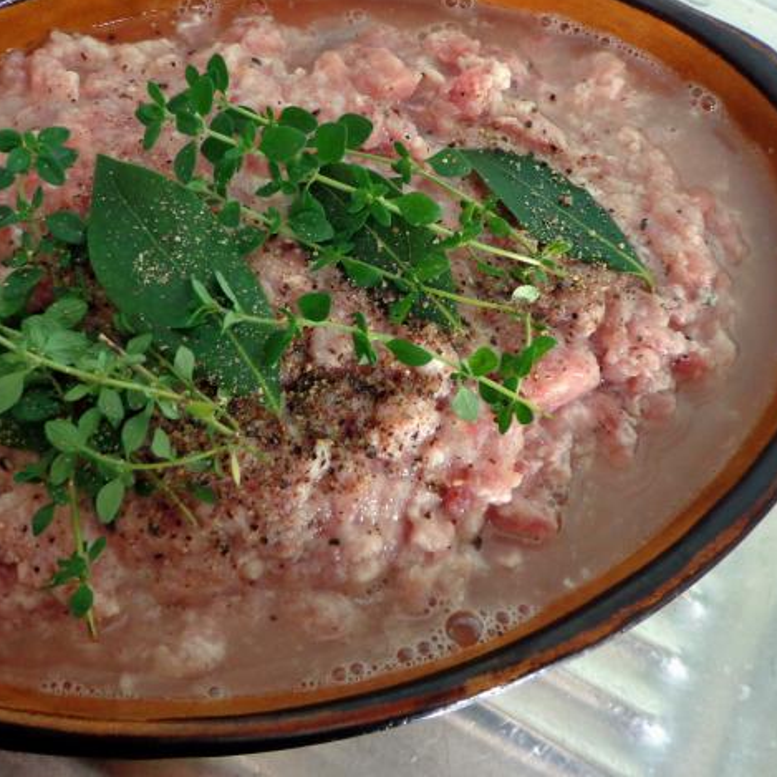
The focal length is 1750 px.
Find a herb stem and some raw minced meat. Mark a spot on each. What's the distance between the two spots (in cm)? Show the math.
Herb stem: pixel (395, 211), depth ≈ 39.2 cm
Raw minced meat: pixel (340, 421), depth ≈ 39.3 cm
Difference in the image plane ≈ 4.9 cm
Depth difference = 39.3 - 39.2 = 0.1 cm
Total distance = √(difference in the image plane² + depth difference²) = √(4.9² + 0.1²) = 4.9 cm
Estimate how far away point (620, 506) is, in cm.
40.5
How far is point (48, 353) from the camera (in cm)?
37.0
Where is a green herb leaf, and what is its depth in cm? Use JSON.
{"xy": [164, 269], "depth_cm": 38.9}
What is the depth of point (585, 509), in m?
0.405
